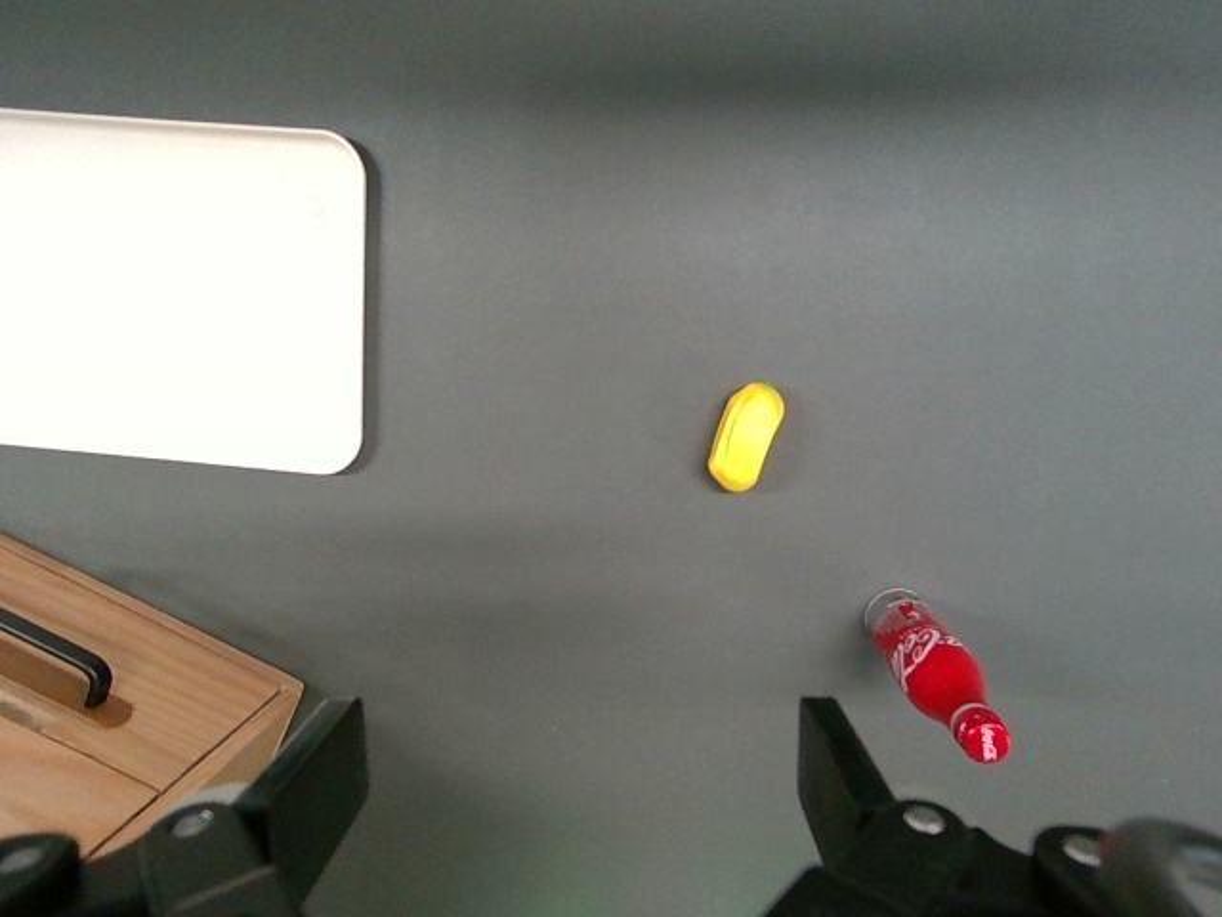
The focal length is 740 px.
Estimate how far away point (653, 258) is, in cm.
56.0
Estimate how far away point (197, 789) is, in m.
0.495
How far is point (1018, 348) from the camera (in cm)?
55.6
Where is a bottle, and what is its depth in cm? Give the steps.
Pixel: (936, 677)
Endpoints: (913, 702), (968, 650)
Apparent size = √((968 − 913)² + (702 − 650)²) = 76 px
Physical size ≈ 5.1 cm
Distance = focal length × physical size ÷ apparent size = 740 × 5.1 ÷ 76 = 49.7 cm
